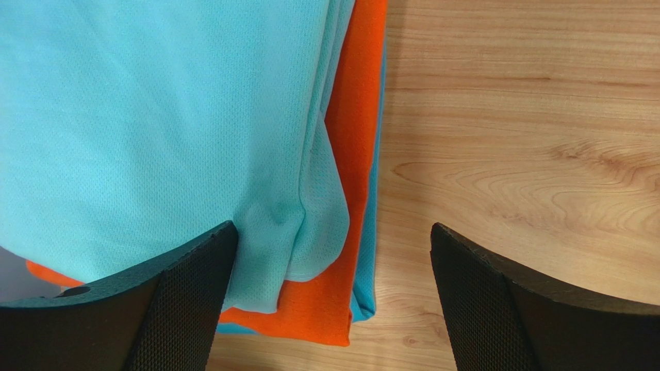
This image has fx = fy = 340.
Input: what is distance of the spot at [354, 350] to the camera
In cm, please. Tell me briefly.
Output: 21.6 cm from the camera.
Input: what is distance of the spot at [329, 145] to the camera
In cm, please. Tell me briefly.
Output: 13.7 cm from the camera.
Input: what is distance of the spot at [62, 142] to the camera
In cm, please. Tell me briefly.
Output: 16.8 cm from the camera.
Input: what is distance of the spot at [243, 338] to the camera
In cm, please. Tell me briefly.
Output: 23.3 cm from the camera.
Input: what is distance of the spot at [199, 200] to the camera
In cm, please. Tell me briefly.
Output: 15.7 cm from the camera.
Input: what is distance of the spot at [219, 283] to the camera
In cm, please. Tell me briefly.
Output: 12.6 cm from the camera.
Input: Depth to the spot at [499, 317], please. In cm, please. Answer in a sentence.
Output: The spot at [499, 317] sits about 8.6 cm away.
